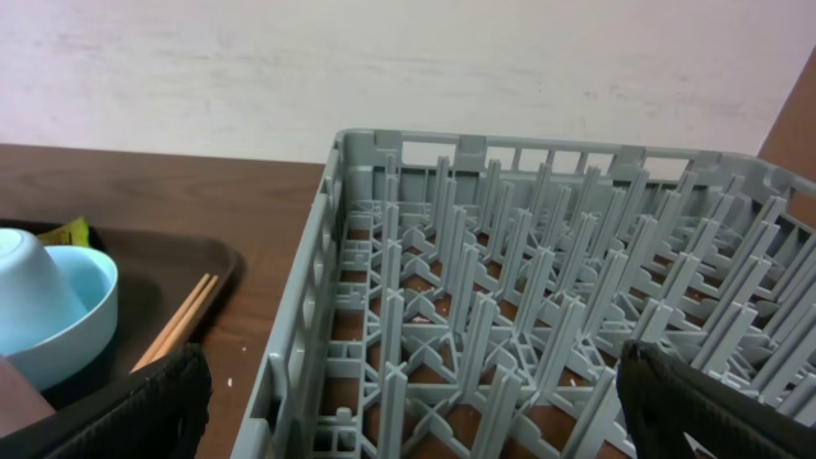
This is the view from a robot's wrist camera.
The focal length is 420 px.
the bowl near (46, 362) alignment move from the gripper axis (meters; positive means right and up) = [-0.218, -0.106]
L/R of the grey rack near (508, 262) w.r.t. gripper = right
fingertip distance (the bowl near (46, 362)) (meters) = 0.270
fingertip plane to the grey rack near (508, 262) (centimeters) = 23.7
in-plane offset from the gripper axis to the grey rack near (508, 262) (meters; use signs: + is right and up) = [0.087, -0.102]
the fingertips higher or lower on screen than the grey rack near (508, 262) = lower
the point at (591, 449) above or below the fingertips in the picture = below
